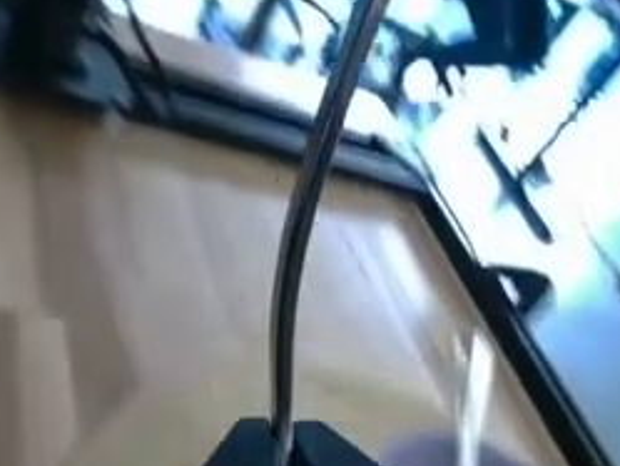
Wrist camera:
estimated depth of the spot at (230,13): 119 inches
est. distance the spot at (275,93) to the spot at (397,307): 10 inches
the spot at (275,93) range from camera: 29 inches
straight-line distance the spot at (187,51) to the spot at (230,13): 94 inches
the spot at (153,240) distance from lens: 20 inches
